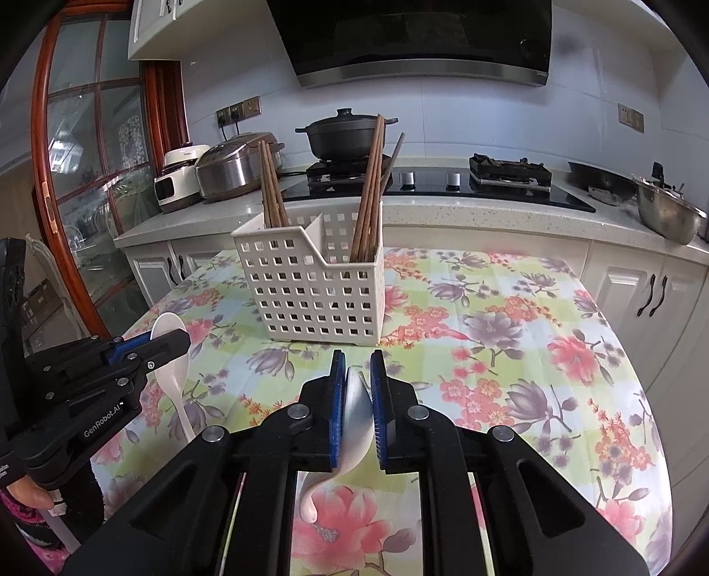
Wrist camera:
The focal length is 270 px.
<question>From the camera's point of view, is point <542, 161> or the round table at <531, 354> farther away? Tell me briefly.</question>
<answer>I think point <542, 161>.</answer>
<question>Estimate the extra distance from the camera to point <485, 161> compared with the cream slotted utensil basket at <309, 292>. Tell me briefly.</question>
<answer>I'd say 30.6 centimetres.</answer>
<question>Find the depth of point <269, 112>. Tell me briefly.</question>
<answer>Point <269, 112> sits about 95.4 centimetres away.</answer>
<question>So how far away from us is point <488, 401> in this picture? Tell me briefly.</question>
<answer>Its depth is about 22.8 centimetres.</answer>
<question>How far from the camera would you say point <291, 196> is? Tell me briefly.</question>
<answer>Approximately 62.7 centimetres.</answer>
